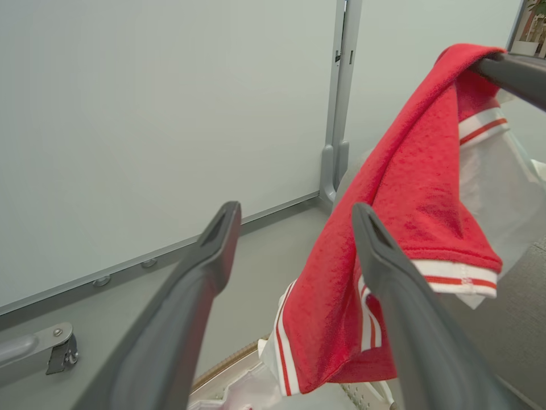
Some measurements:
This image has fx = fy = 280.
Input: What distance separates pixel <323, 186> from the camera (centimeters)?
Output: 89.2 centimeters
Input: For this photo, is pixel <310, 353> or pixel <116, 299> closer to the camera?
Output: Pixel <310, 353>
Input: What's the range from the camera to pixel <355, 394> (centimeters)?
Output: 40.9 centimeters
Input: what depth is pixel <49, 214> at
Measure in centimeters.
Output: 53.1 centimeters
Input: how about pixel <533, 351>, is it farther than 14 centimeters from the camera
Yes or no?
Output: Yes
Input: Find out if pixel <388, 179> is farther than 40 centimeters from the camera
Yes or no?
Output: No
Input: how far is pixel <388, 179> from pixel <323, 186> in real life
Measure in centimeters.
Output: 73.5 centimeters
